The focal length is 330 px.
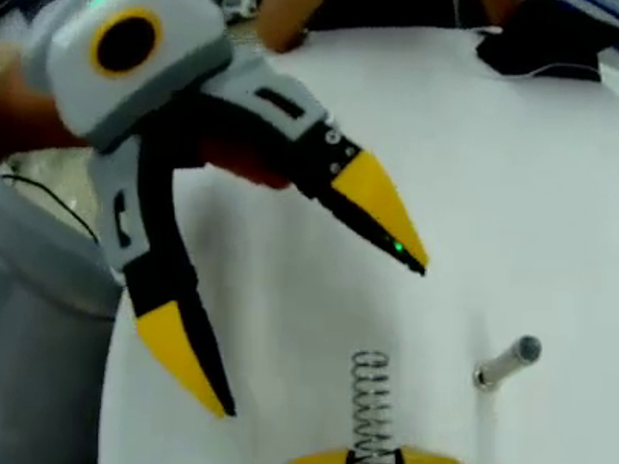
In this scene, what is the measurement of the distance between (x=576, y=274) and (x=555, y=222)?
0.045 m

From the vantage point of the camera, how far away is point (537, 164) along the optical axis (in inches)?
8.81

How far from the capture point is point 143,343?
0.197 m

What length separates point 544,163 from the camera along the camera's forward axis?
0.224 meters

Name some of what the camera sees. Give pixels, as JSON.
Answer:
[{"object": "spring", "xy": [370, 400]}]

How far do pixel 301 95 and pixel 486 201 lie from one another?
0.510 ft

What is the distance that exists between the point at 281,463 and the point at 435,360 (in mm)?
101

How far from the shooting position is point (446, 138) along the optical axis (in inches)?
10.09

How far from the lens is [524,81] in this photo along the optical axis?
1.039 feet

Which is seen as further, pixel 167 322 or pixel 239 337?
pixel 239 337

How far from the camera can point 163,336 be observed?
107mm

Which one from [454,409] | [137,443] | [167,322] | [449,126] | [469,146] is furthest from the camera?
[449,126]

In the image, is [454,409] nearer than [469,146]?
Yes

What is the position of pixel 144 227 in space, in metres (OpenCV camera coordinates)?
(-0.067, -0.005, 0.120)

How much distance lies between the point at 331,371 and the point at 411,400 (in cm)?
4.5

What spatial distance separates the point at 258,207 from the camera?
0.243 metres

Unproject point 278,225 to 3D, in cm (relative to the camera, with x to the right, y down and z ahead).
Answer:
(-2.2, -0.5, 22.8)

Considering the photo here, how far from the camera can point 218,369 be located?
0.113 m
